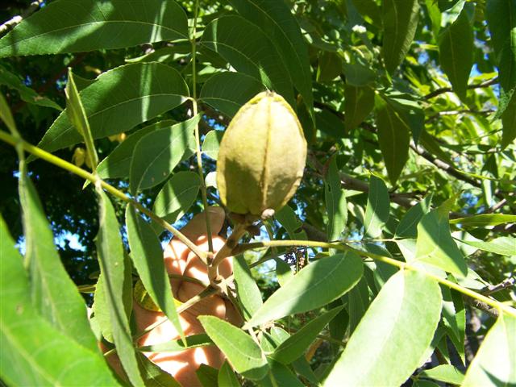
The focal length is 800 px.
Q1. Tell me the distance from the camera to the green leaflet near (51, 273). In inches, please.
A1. 12.5

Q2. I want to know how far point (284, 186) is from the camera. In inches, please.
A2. 14.6

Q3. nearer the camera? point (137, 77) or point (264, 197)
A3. point (264, 197)

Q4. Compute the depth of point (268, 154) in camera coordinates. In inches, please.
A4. 14.1

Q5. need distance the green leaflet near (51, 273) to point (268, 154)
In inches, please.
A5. 4.2

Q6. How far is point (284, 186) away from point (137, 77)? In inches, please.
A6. 5.6

